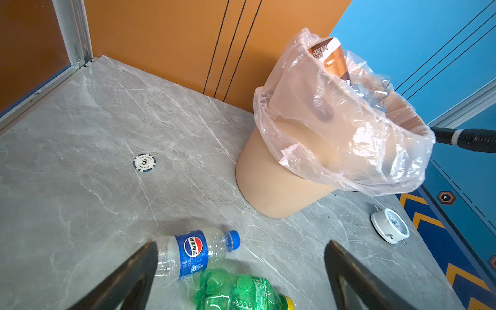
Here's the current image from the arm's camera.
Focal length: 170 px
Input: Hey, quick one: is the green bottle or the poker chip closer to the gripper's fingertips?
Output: The green bottle
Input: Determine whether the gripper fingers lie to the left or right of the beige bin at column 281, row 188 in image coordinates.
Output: Left
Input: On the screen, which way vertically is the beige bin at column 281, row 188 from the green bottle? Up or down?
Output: Up
